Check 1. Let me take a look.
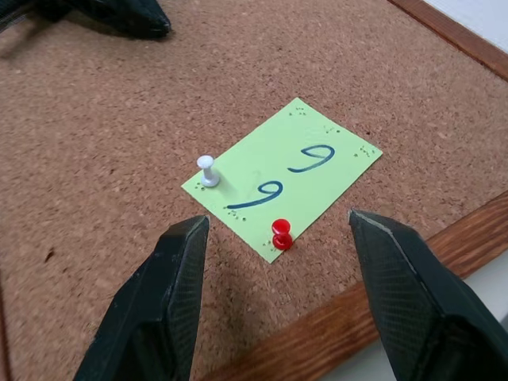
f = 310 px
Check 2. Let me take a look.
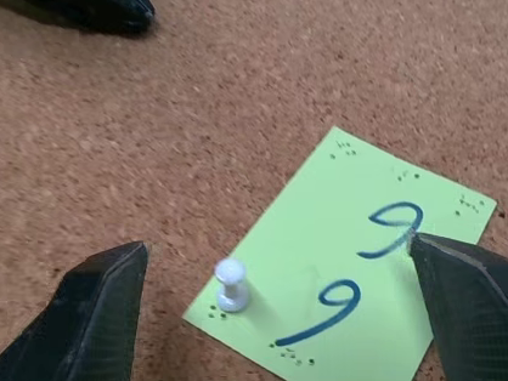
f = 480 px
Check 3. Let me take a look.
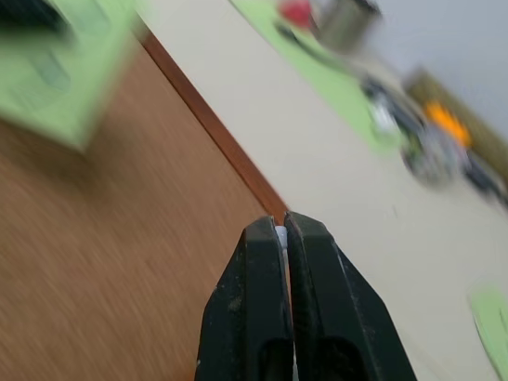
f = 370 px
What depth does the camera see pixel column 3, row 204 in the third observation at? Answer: 17.9 cm
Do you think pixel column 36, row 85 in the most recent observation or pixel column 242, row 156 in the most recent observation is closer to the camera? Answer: pixel column 36, row 85 in the most recent observation
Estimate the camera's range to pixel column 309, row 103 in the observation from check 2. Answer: 16.0 cm
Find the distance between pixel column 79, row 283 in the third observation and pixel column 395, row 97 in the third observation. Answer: 51.6 cm
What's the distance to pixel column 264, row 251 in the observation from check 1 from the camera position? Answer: 12.2 cm
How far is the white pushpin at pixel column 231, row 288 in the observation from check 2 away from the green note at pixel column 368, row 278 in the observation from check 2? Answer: 3.7 cm
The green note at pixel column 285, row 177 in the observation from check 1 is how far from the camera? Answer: 14.0 cm
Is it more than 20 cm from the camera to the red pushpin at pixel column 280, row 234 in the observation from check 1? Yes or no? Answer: no
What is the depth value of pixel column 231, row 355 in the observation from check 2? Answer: 10.9 cm
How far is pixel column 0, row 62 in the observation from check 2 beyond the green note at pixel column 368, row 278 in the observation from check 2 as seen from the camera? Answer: 3.9 cm
